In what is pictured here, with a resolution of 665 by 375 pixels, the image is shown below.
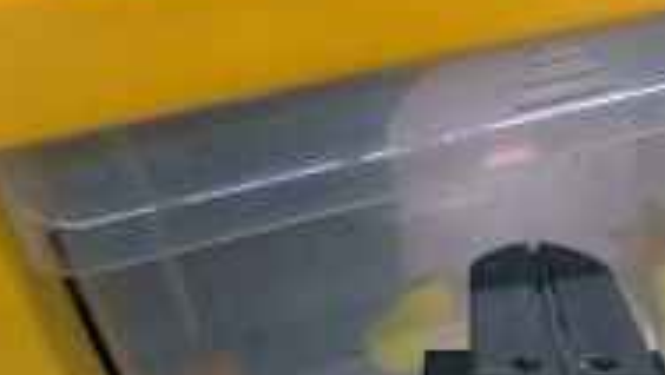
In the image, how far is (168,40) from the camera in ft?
0.244

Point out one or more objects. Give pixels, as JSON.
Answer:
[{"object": "drawers", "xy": [412, 214]}]

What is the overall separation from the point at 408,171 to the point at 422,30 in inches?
0.56

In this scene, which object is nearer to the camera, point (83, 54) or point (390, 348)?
point (83, 54)

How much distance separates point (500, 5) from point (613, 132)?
24mm

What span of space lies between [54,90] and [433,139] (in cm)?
3.7

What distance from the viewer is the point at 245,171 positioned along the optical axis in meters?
0.084

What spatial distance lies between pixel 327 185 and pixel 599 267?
0.124 feet

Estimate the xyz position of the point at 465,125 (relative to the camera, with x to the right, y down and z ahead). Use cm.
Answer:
(1.5, -0.7, 8.7)

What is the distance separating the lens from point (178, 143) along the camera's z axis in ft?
0.267

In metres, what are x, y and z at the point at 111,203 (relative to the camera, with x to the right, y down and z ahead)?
(-0.022, 0.002, 0.082)

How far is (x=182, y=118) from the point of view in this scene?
0.080 meters

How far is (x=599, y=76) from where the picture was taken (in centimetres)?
8.8

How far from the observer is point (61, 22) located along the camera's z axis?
0.235 feet

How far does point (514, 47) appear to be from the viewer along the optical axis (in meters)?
0.084

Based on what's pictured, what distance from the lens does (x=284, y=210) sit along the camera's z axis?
0.076 metres
